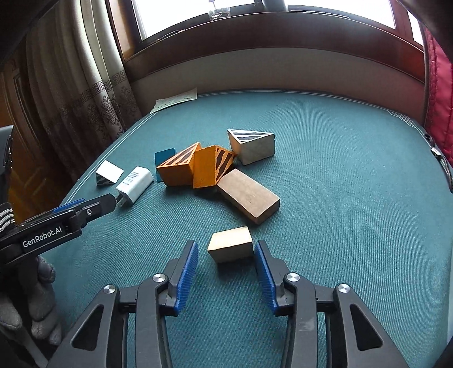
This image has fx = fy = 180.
**Determine the 3D coordinates of the grey striped wedge in the camera frame, defined as x right, y down, z forward, and express them in centimetres.**
2.6, -5.8, 17.9

